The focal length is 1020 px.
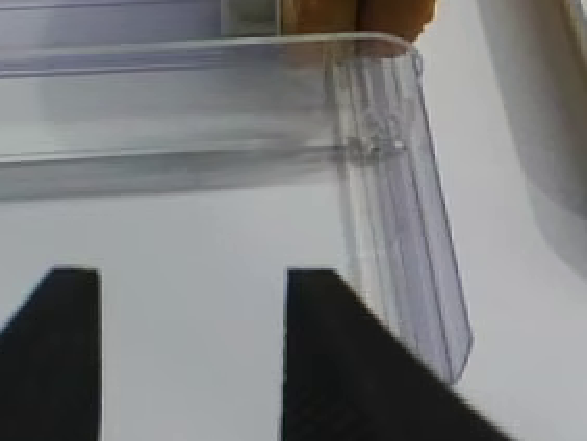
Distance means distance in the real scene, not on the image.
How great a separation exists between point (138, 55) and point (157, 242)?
7.3 cm

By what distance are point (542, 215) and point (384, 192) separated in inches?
1.87

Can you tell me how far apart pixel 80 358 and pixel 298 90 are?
9.69 inches

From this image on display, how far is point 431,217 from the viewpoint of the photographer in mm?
319

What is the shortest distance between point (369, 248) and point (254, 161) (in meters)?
0.046

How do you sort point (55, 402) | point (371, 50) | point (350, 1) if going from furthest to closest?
point (371, 50) → point (350, 1) → point (55, 402)

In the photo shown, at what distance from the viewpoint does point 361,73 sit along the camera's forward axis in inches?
13.51

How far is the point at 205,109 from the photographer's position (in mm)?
335

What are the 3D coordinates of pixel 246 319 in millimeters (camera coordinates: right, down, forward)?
(-14, 28, 301)

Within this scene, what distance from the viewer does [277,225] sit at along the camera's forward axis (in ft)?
1.034

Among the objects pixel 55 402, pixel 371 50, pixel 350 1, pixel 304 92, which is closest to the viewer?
pixel 55 402

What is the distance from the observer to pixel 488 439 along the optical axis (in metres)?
0.085

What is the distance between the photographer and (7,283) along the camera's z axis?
301 mm

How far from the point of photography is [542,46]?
0.353 metres

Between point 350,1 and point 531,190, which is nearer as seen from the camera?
point 350,1

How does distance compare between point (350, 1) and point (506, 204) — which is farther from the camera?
point (506, 204)

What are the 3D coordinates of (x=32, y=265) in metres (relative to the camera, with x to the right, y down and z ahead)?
(-0.079, 0.014, 0.304)

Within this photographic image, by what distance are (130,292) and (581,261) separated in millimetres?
134

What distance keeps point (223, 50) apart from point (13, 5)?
0.258 ft

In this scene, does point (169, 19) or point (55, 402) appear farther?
point (169, 19)

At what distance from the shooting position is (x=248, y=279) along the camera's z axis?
1.004 ft

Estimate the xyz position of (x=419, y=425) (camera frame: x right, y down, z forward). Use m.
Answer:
(0.010, 0.016, 0.086)

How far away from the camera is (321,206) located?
31.9 centimetres
